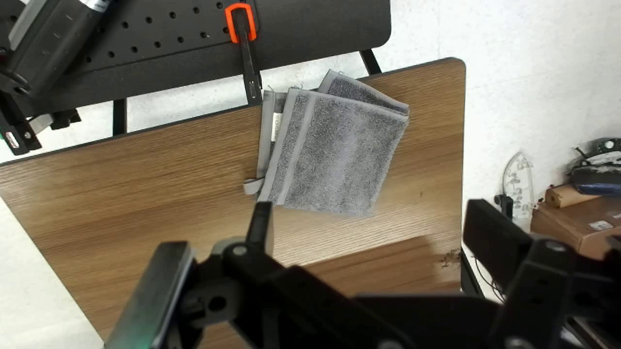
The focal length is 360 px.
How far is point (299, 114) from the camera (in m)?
0.442
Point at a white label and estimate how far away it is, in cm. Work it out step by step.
Location: (277, 118)
Opposite edges: (274, 141), (278, 113)
Span in the image = sqrt((278 - 274)**2 + (141 - 113)**2) = 28 px
Actual span ~ 3.6 cm
Depth = focal length * actual span / span in the image = 360 * 3.6 / 28 = 46.3 cm
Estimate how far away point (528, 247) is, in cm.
12.3
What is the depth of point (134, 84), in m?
0.417
